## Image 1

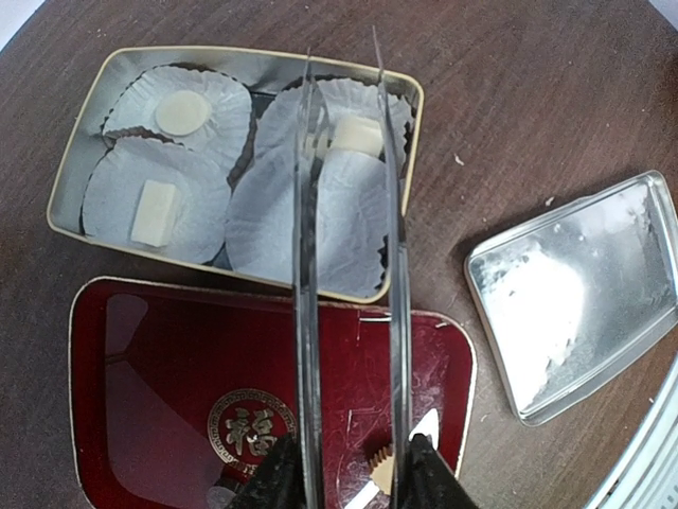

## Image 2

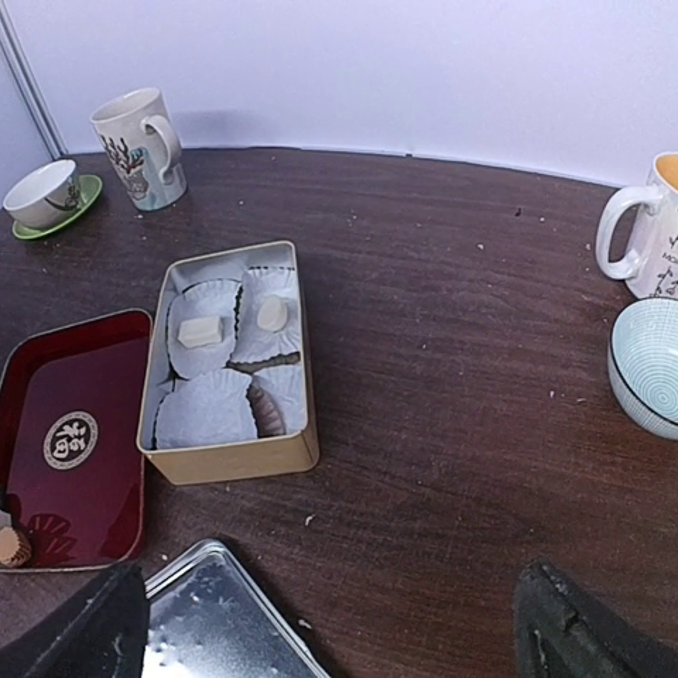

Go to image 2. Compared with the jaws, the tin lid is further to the left in the image.
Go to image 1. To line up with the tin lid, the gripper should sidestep right.
